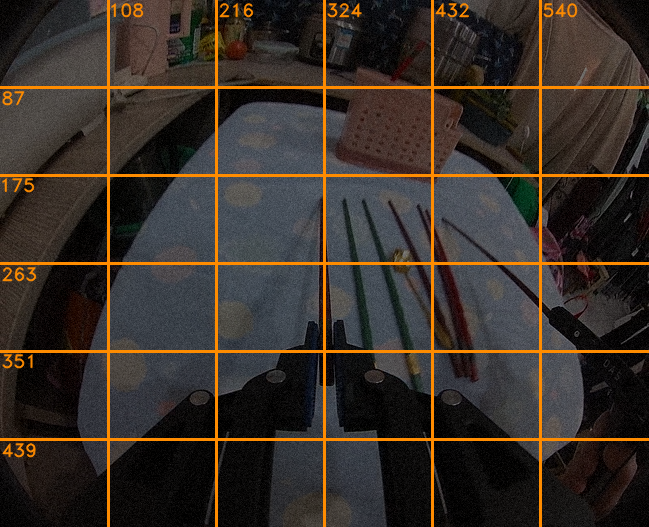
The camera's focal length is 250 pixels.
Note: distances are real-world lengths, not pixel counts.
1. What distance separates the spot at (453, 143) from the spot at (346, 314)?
Estimated: 12.8 inches.
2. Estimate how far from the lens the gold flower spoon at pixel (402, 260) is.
Somewhere near 10.3 inches.
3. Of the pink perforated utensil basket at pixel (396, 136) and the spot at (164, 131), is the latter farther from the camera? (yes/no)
Yes.
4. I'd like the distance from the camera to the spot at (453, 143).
Depth: 13.1 inches.
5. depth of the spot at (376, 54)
I'd estimate 33.5 inches.
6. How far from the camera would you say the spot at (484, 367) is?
About 8.4 inches.
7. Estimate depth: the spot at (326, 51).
That's 24.5 inches.
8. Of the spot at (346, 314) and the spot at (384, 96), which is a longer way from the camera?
It's the spot at (384, 96).
